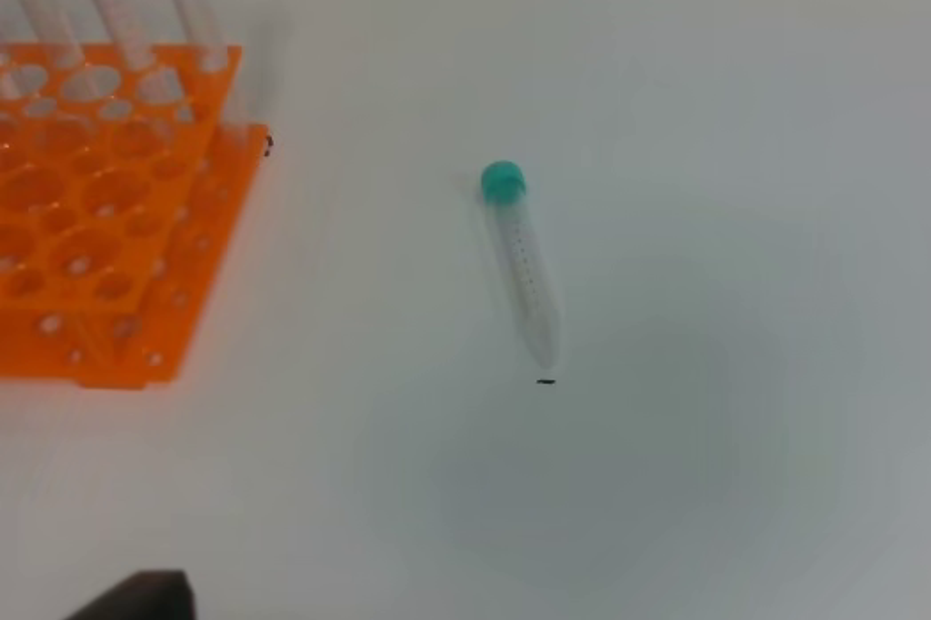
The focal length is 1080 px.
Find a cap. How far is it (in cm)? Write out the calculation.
Location: (501, 182)
Opposite edges: (502, 160), (502, 206)
Span in the image = 206 - 160 = 46 px
Physical span ≈ 2.2 cm
Depth = focal length · physical span / span in the image = 1080 · 2.2 / 46 = 51.7 cm
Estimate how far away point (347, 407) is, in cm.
45.1
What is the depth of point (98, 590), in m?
0.40
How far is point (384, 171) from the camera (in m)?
0.55
